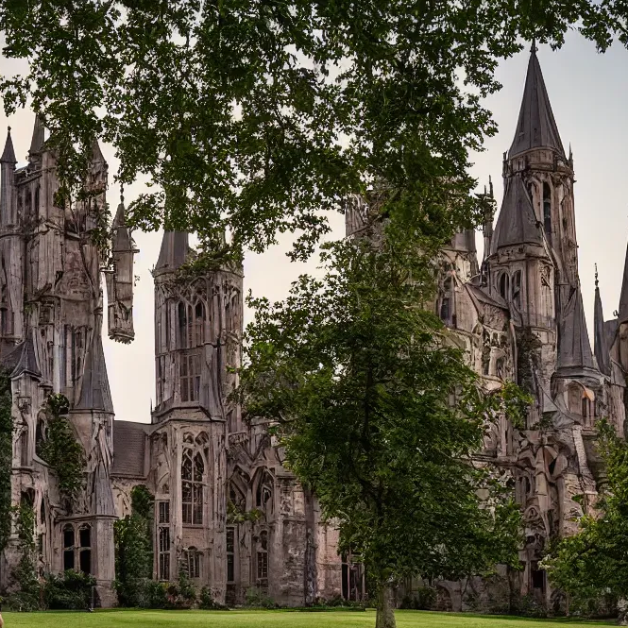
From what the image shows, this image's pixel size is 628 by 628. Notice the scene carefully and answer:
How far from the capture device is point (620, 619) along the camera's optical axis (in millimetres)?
46377

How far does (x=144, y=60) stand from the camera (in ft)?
65.9

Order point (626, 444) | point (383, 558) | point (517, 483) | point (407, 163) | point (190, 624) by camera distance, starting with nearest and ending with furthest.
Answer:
point (407, 163), point (383, 558), point (626, 444), point (190, 624), point (517, 483)

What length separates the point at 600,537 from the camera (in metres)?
28.9

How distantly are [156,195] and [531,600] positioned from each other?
149ft

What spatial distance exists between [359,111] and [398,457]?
29.0 ft

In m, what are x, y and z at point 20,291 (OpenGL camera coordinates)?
(-18.40, 1.41, -72.57)

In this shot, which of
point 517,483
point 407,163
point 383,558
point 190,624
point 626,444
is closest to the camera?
point 407,163

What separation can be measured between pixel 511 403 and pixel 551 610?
37261 mm

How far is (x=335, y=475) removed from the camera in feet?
90.1

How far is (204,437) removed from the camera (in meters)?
76.4

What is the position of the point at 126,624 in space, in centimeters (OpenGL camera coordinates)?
(-599, -990, -3641)

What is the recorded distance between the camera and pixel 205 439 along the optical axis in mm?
76389

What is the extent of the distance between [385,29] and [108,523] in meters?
50.1

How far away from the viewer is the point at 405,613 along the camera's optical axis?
174ft

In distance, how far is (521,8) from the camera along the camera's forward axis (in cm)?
1689

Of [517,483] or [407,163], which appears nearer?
[407,163]

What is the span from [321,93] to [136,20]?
10.8ft

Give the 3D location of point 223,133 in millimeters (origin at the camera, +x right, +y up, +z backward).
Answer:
(-1596, 3179, -20417)

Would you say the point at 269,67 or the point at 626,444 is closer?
the point at 269,67

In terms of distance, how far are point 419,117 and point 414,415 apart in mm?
9580

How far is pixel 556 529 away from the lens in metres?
69.0
